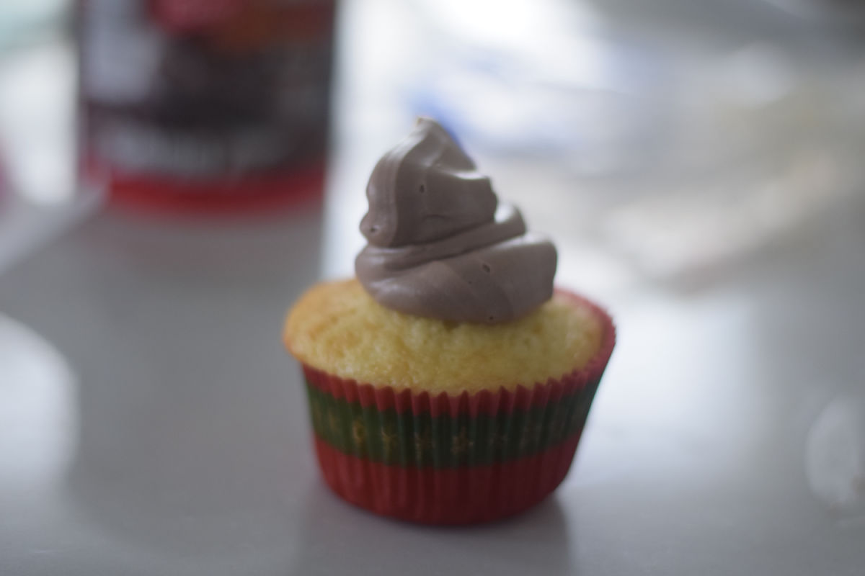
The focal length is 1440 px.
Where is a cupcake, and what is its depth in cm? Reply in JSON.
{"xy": [446, 350], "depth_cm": 28.2}
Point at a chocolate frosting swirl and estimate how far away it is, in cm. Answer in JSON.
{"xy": [448, 237], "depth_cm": 28.8}
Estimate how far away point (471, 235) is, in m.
0.289
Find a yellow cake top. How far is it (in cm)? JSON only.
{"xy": [437, 343], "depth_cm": 28.2}
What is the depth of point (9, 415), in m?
0.325
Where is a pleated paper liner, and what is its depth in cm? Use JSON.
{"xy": [450, 443], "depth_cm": 28.2}
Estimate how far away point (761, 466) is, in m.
0.317
